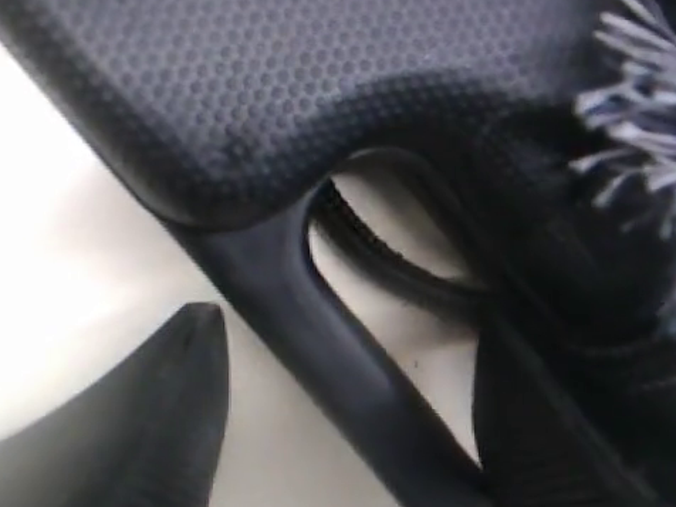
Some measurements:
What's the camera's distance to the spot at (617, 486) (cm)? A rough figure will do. 7
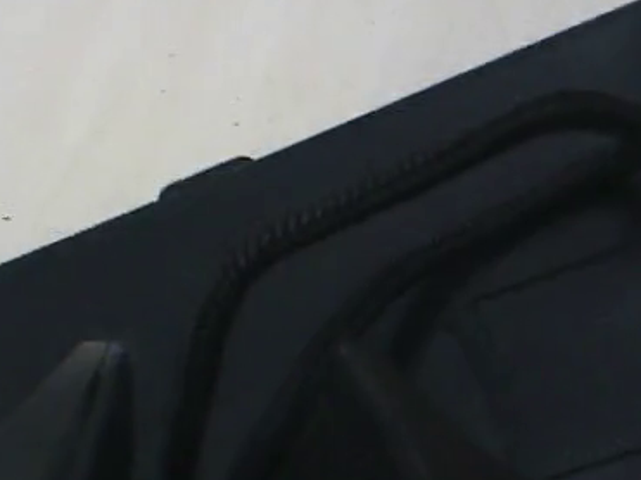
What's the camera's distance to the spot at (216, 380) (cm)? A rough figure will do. 20
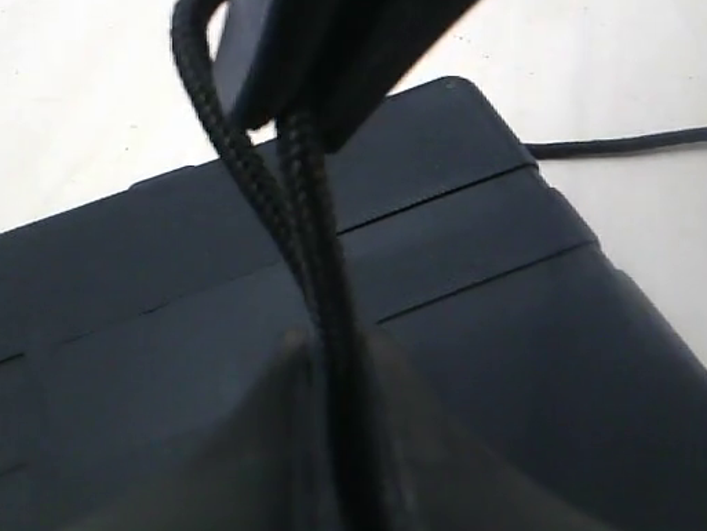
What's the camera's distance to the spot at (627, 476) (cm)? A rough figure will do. 18
